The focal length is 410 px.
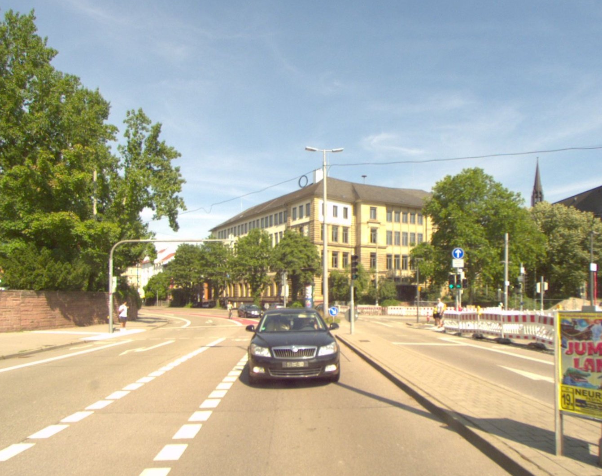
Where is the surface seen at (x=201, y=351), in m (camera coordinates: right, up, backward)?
(-3.52, -3.98, -13.81)

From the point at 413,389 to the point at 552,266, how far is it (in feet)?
210

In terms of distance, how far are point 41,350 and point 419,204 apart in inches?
2859

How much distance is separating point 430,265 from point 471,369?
52.5 m

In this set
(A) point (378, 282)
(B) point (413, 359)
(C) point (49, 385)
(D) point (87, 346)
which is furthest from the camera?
(A) point (378, 282)

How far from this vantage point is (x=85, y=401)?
688 cm

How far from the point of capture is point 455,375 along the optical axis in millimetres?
7959

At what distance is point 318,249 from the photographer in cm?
6224

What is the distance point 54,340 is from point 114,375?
11.7 metres

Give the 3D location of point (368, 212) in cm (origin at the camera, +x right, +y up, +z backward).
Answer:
(1190, 410, -7448)

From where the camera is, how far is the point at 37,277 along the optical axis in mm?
23222

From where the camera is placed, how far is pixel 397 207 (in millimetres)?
78097

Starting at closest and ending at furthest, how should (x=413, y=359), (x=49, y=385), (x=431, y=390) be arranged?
(x=431, y=390) < (x=49, y=385) < (x=413, y=359)

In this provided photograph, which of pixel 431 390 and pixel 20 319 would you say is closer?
pixel 431 390

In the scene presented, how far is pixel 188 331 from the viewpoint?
24.4m

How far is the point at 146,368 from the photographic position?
10.3 m

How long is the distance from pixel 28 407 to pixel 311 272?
54.5 m

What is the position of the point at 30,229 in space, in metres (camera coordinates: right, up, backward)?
(-16.75, 0.47, -25.19)

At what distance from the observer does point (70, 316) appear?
25.1 metres

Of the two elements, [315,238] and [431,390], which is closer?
[431,390]

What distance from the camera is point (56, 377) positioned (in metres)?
9.38

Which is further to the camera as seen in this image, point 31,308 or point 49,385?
point 31,308

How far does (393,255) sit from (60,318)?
6101 centimetres
